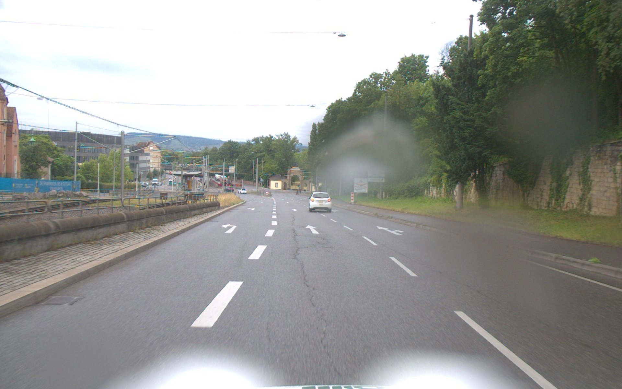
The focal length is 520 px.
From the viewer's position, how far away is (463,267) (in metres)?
10.6

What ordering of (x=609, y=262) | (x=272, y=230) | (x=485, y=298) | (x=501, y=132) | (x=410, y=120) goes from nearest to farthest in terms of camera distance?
(x=485, y=298) < (x=609, y=262) < (x=272, y=230) < (x=501, y=132) < (x=410, y=120)

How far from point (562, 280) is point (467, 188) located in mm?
29638

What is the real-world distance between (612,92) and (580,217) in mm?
7278

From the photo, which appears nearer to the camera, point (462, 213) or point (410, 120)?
point (462, 213)

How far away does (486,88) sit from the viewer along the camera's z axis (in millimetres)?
29820

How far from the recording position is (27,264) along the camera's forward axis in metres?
9.15

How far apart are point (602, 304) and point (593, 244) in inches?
295

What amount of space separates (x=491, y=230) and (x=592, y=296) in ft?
35.7

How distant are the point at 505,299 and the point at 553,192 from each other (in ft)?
68.6

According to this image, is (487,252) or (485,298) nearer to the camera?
(485,298)

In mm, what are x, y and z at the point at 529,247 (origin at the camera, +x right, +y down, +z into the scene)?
(5577, 1402, 13684)

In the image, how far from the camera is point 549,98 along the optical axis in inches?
1216

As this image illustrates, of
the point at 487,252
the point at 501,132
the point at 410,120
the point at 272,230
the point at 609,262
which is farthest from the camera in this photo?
the point at 410,120

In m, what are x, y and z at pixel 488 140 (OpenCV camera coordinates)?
(8.76, -2.46, 26.62)

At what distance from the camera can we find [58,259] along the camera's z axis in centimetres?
986

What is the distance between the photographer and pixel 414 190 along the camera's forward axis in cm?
5053

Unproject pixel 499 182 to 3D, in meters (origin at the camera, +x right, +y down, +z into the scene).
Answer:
(11.50, -0.54, 32.88)

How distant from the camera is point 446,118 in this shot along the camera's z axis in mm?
29627

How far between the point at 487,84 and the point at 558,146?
224 inches

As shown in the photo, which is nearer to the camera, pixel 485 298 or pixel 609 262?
pixel 485 298

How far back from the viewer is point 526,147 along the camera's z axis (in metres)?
27.0

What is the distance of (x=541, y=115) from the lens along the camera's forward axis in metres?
31.5
